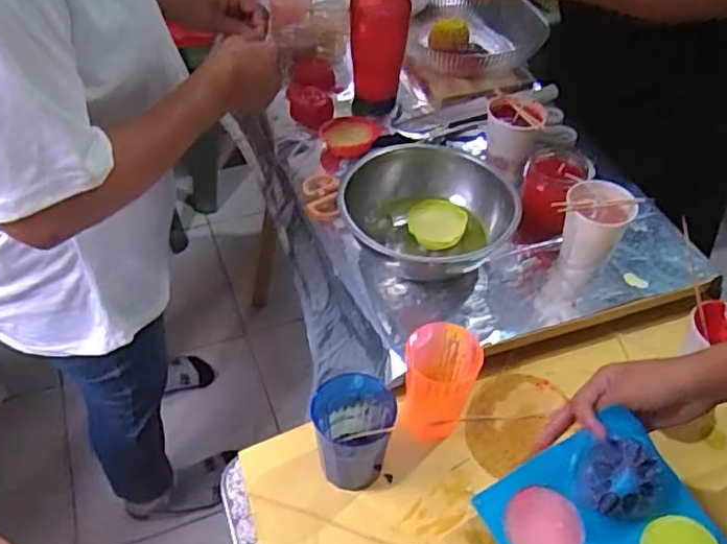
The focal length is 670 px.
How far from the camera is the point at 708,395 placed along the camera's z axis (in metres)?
0.535

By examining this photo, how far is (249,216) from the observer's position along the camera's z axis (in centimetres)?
181.0

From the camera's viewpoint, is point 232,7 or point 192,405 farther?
point 192,405

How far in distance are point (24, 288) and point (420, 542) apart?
0.503 meters

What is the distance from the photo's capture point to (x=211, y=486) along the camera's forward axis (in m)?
1.269

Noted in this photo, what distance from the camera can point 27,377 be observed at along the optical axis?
4.544 ft

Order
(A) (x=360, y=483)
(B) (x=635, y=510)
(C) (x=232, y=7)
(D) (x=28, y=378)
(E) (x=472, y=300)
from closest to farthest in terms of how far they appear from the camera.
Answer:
(B) (x=635, y=510)
(A) (x=360, y=483)
(E) (x=472, y=300)
(C) (x=232, y=7)
(D) (x=28, y=378)

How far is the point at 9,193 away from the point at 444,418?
1.339 ft

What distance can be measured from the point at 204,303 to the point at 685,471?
1231 millimetres

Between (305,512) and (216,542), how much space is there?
30.13 inches

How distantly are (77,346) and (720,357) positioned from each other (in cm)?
70.3

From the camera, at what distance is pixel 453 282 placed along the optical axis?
2.330ft

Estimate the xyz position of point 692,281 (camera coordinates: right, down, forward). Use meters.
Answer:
(0.365, 0.010, 0.726)

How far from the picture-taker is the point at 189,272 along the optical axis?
1.715 m

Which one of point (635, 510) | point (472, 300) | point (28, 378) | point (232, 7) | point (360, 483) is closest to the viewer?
point (635, 510)

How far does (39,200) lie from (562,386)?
52.0cm

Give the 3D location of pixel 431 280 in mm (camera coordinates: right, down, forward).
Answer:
(73, 9, 706)

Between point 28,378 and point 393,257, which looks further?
point 28,378

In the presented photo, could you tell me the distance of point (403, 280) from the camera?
708 mm

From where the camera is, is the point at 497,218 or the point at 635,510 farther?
the point at 497,218

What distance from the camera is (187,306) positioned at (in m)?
1.597

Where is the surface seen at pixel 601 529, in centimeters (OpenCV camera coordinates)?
(19.5, 21.1, 53.8)

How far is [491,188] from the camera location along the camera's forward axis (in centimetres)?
73.6
